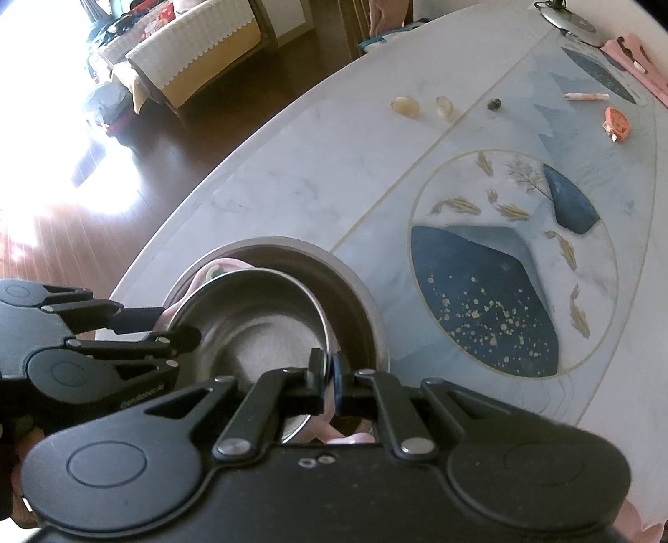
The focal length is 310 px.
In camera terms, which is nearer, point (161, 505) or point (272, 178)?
point (161, 505)

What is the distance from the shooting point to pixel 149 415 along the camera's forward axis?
0.060m

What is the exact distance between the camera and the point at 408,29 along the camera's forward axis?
751 millimetres

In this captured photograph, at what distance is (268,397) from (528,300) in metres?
0.259

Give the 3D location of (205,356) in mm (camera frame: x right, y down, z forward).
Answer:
(-81, 47, 191)

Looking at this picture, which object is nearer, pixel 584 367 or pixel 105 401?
pixel 105 401

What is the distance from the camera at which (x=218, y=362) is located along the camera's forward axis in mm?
192

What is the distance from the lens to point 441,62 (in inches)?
13.97

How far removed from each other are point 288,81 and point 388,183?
159.6 centimetres

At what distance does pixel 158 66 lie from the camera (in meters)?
1.096

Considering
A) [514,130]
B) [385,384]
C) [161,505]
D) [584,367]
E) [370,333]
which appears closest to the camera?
[161,505]

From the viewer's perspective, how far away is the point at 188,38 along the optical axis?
1.088m

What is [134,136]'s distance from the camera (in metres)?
1.625

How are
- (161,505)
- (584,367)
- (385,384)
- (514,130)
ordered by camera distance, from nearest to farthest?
(161,505)
(385,384)
(584,367)
(514,130)

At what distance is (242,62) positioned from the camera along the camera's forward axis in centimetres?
158.3

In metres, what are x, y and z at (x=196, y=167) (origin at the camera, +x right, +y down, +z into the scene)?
(-0.661, -0.591, 1.383)

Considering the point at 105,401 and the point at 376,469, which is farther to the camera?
the point at 105,401

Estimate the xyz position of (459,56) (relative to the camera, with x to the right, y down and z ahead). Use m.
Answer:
(0.205, -0.357, 0.356)

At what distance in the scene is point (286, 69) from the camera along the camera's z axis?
59.82 inches

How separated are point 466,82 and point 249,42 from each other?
165.2cm

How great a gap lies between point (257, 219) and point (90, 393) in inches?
9.84

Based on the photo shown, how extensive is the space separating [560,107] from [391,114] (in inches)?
10.58

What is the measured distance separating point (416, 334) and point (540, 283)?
13.4 centimetres
